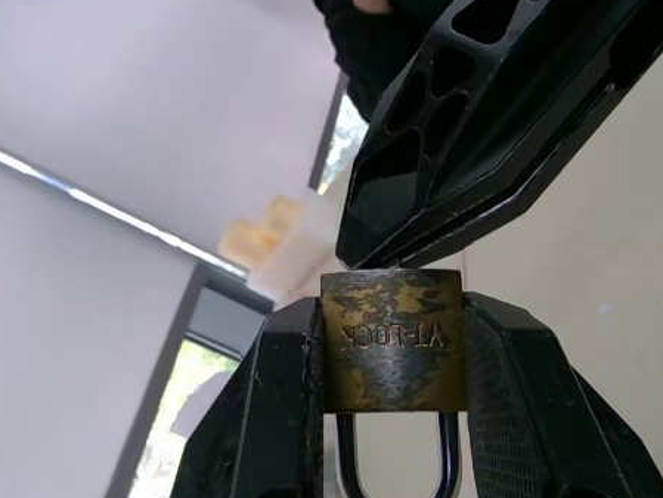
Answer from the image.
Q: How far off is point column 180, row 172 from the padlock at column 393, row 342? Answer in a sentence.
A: From the padlock at column 393, row 342 to point column 180, row 172 it is 38.0 inches.
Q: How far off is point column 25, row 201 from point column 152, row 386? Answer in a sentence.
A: From point column 152, row 386 to point column 25, row 201 it is 13.4 inches.
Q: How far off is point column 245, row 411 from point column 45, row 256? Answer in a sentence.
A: From point column 45, row 256 to point column 245, row 411 it is 33.4 inches.
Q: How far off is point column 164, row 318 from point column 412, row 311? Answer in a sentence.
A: From point column 412, row 311 to point column 164, row 318 it is 31.0 inches.
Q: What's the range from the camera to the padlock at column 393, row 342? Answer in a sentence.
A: In camera coordinates, the padlock at column 393, row 342 has a depth of 3.7 inches.
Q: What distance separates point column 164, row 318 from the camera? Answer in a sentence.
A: The scene depth at point column 164, row 318 is 32.9 inches.
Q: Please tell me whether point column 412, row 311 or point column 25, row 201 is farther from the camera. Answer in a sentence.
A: Depth comparison of point column 412, row 311 and point column 25, row 201: the farther is point column 25, row 201.
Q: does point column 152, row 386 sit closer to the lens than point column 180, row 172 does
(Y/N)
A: Y
